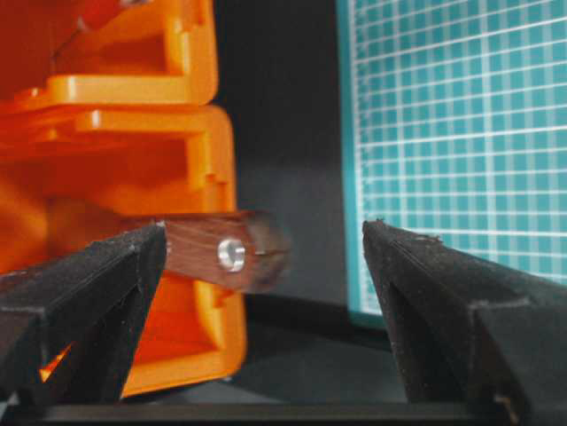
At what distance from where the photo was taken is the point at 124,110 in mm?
212

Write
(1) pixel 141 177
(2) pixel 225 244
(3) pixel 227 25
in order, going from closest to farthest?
(2) pixel 225 244, (1) pixel 141 177, (3) pixel 227 25

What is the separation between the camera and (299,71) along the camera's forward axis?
1.213 feet

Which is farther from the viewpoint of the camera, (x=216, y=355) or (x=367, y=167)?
(x=367, y=167)

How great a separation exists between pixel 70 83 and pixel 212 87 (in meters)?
0.05

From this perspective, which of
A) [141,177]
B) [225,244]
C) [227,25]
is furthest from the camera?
[227,25]

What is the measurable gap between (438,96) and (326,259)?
0.12m

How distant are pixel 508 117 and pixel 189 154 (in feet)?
0.53

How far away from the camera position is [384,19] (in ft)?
1.07

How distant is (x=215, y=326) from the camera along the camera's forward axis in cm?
22.9

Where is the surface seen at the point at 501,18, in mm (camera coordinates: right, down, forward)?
(116, -97, 284)

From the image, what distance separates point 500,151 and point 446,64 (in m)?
0.06

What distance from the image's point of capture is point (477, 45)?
293 mm

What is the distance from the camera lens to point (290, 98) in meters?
0.38

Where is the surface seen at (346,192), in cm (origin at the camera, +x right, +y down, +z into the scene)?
(4.6, -1.1, 35.1)

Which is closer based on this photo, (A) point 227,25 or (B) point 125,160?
(B) point 125,160

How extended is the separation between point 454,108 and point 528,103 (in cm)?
3.8

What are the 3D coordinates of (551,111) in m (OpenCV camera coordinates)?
(0.134, -0.047, 0.271)

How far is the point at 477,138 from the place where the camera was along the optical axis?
295 mm

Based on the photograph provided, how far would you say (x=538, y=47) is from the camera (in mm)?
273

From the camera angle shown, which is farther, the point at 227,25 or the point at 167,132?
the point at 227,25

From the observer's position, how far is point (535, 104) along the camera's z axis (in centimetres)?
27.5
